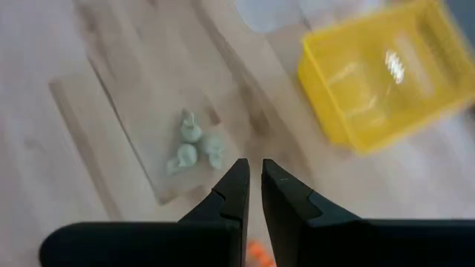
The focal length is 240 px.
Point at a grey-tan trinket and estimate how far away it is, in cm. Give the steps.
Position in the image: (194, 149)
Edge pixels: (175, 155), (189, 168)
Apparent span = √((189 − 175)² + (168 − 155)²) = 19 px
Physical span ≈ 1.7 cm
Distance from the camera = focal length × physical span / apparent span = 240 × 1.7 / 19 = 21.5 cm
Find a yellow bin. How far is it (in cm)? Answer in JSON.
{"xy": [386, 74], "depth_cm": 27.2}
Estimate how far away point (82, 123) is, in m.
0.23
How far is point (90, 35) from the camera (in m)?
0.24
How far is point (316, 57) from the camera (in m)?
0.24
